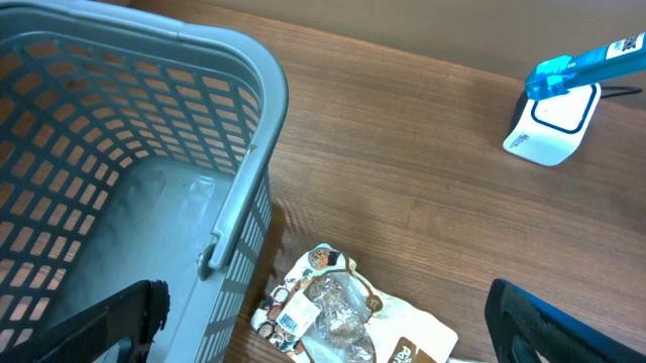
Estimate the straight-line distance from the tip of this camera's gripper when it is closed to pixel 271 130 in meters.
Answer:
0.152

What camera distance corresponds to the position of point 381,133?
546 mm

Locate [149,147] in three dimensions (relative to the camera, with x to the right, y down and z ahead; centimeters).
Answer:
(-24.9, -5.0, 46.6)

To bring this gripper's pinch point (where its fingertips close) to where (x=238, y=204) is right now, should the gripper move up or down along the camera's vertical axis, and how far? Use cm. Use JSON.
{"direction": "up", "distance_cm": 2.0}

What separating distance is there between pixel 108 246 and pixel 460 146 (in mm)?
553

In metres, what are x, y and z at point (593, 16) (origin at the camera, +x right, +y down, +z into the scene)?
(0.393, -0.242, 0.471)

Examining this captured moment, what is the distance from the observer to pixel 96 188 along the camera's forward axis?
43.9 cm

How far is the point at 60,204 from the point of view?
393 mm

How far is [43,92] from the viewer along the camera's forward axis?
1.117 feet

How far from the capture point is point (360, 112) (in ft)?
1.843

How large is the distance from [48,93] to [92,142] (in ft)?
0.268

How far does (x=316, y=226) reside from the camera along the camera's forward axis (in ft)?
1.597

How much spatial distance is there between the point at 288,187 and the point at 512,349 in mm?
442

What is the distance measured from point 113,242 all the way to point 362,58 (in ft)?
1.663

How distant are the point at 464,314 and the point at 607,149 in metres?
0.374

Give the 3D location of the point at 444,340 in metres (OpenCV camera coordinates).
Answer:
(0.154, 0.201, 0.413)

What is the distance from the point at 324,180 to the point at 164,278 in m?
0.266

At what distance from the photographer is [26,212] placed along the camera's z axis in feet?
1.166

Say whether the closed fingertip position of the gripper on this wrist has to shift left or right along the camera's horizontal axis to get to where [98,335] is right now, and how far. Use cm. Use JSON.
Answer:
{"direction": "left", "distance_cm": 4.8}

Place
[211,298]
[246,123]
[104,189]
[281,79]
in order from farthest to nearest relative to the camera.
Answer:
[104,189] > [246,123] > [281,79] > [211,298]

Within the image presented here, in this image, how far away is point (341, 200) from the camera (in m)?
0.502

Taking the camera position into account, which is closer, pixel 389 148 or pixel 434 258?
pixel 434 258

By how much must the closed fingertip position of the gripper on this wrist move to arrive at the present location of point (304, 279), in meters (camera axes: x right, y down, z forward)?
(-0.024, 0.096, 0.338)

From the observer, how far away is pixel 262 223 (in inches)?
15.27

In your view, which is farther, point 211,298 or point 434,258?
point 434,258

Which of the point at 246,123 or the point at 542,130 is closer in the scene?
the point at 246,123

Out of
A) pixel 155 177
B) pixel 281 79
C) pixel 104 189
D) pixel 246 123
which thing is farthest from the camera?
pixel 155 177
